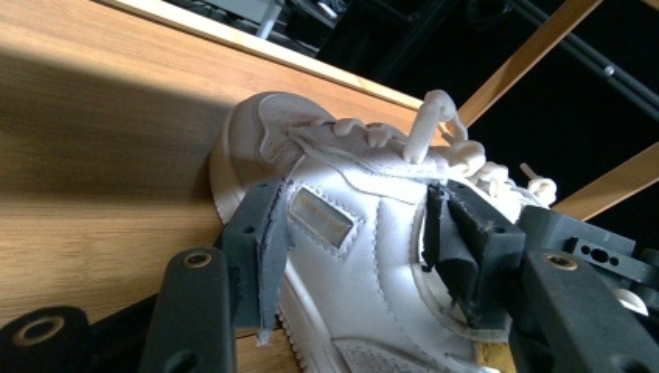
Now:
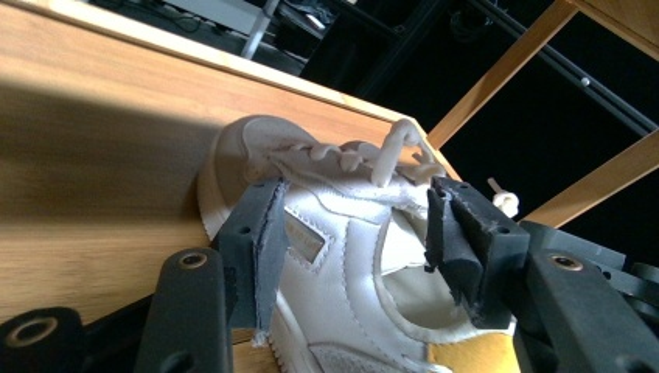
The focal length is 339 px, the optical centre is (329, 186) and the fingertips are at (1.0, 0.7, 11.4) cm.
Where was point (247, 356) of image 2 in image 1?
[264, 349]
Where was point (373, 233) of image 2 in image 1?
[409, 215]
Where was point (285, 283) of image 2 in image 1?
[305, 270]
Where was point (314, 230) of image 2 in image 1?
[340, 212]
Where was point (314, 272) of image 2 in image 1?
[341, 258]
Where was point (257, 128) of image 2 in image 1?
[273, 104]
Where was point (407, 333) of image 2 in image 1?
[452, 329]
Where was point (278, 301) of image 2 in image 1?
[297, 290]
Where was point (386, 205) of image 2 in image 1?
[421, 183]
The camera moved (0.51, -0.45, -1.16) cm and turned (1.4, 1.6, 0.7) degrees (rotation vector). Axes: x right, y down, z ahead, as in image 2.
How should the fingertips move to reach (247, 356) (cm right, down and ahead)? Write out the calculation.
Same point in image 1: (264, 349)
Lens distortion: small
With the camera's turn undone = (264, 349) rotated by (-1.4, -1.6, -0.7) degrees = (255, 361)
Parallax in x = 255 − 247 = 8 px, too small to triangulate
Depth ≈ 10.8 cm
Right of the camera = (x − centre x) × depth / focal length = (247 − 329) × 10.8 / 339 = -2.6 cm
Down from the camera = (y − centre y) × depth / focal length = (356 − 186) × 10.8 / 339 = 5.4 cm
From the fingertips = (right, down, depth) − fingertips = (-2.6, 5.4, 10.8) − (1.0, 0.7, 11.4) = (-3.6, 4.7, -0.6) cm
Between the fingers? no
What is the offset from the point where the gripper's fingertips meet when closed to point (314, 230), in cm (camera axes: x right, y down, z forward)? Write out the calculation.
Same point in image 1: (340, 212)
Lens distortion: small
With the camera's turn undone = (340, 212) rotated by (-1.4, -1.6, -0.7) degrees = (331, 220)
Parallax in x = 331 − 314 = 17 px
Pixels from centre = 331 − 329 = 2 px
Depth = (focal length × move right − pixels from centre × move ahead) / parallax = (339 × 0.51 − 2 × (-1.16)) / 17 = (172.89 − (-2.32)) / 17 = 175.21 / 17 = 10.3 cm
Right of the camera = (x − centre x) × depth / focal length = (314 − 329) × 10.3 / 339 = -0.5 cm
Down from the camera = (y − centre y) × depth / focal length = (230 − 186) × 10.3 / 339 = 1.3 cm
From the fingertips = (right, down, depth) − fingertips = (-0.5, 1.3, 10.3) − (1.0, 0.7, 11.4) = (-1.5, 0.6, -1.1) cm
Between the fingers? yes
